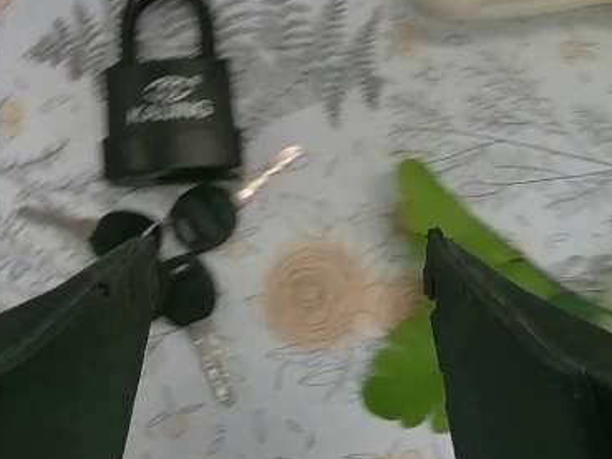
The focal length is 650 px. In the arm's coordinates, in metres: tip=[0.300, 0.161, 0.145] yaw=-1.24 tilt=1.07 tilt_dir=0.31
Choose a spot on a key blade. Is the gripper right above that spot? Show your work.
Key blade: pixel (80, 227)
Spot straight below the gripper: (282, 275)
Gap right in the picture ≈ -0.085 m
Gap up in the picture ≈ 0.020 m
Picture right, in the arm's axes = (cos(yaw), sin(yaw)) = (cos(-1.24), sin(-1.24)) = (0.325, -0.946)
Picture up, in the arm's axes = (-sin(yaw), cos(yaw)) = (0.946, 0.325)
Move = gap right × picture right + gap up × picture up = -0.085 × (0.325, -0.946) + 0.020 × (0.946, 0.325) = (-0.009, 0.087) m
Goal = tip + move = (0.300, 0.161) + (-0.009, 0.087) = (0.291, 0.248) m
Distance to move = √((-0.009)² + 0.087²) = 0.087 m
Lined up (within 0.02 m)? 0.087 ≥ 0.02, so no
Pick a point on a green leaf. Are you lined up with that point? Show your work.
Green leaf: pixel (403, 386)
Spot straight below the gripper: (282, 275)
Gap right in the picture ≈ 0.050 m
Gap up in the picture ≈ -0.045 m
Picture right, in the arm's axes = (cos(yaw), sin(yaw)) = (cos(-1.24), sin(-1.24)) = (0.325, -0.946)
Picture up, in the arm's axes = (-sin(yaw), cos(yaw)) = (0.946, 0.325)
Move = gap right × picture right + gap up × picture up = 0.050 × (0.325, -0.946) + (-0.045) × (0.946, 0.325) = (-0.026, -0.062) m
Goal = tip + move = (0.300, 0.161) + (-0.026, -0.062) = (0.274, 0.099) m
Distance to move = √((-0.026)² + (-0.062)²) = 0.067 m
Lined up (within 0.02 m)? 0.067 ≥ 0.02, so no
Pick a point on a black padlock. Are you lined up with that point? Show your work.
Black padlock: pixel (171, 128)
Spot straight below the gripper: (282, 275)
Gap right in the picture ≈ -0.044 m
Gap up in the picture ≈ 0.056 m
Picture right, in the arm's axes = (cos(yaw), sin(yaw)) = (cos(-1.24), sin(-1.24)) = (0.325, -0.946)
Picture up, in the arm's axes = (-sin(yaw), cos(yaw)) = (0.946, 0.325)
Move = gap right × picture right + gap up × picture up = -0.044 × (0.325, -0.946) + 0.056 × (0.946, 0.325) = (0.039, 0.060) m
Goal = tip + move = (0.300, 0.161) + (0.039, 0.060) = (0.339, 0.221) m
Distance to move = √(0.039² + 0.060²) = 0.072 m
Lined up (within 0.02 m)? 0.072 ≥ 0.02, so no
